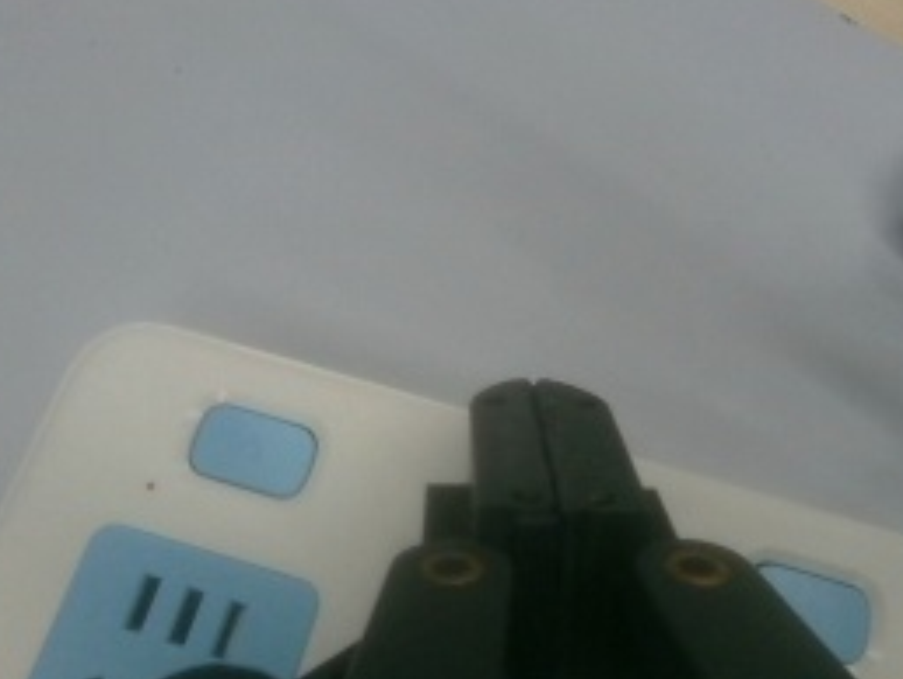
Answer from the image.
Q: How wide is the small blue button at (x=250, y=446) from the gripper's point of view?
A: Close to 1.1 centimetres.
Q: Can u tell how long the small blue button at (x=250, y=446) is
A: Best guess, 1.8 centimetres.
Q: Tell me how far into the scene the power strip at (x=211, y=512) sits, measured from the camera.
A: Roughly 10.9 centimetres.
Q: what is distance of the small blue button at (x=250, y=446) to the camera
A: 11.3 centimetres, roughly.
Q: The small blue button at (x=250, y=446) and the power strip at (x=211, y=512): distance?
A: 1.1 centimetres or so.
